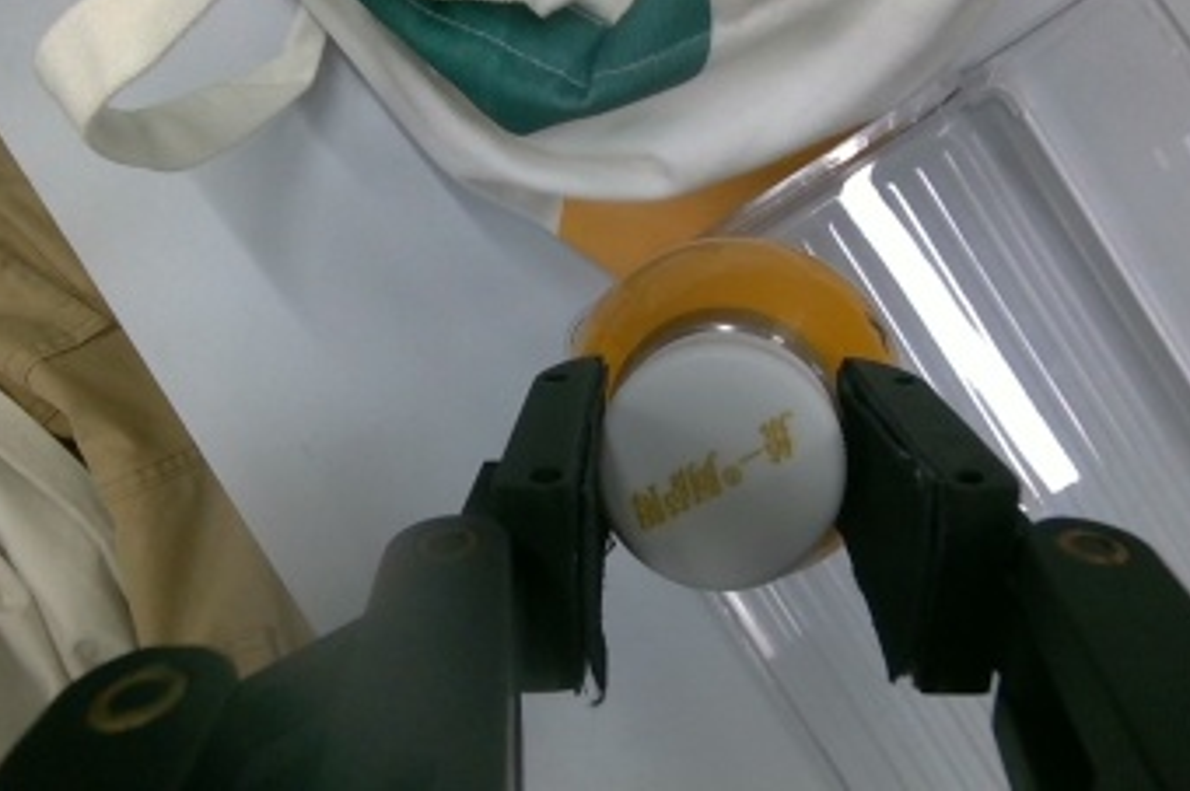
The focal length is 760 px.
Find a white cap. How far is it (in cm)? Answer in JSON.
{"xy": [722, 449], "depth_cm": 8.8}
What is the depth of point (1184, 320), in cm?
24.0
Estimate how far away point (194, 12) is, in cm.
16.2
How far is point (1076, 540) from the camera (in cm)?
6.9
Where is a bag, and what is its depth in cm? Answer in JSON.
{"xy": [589, 75], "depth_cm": 16.8}
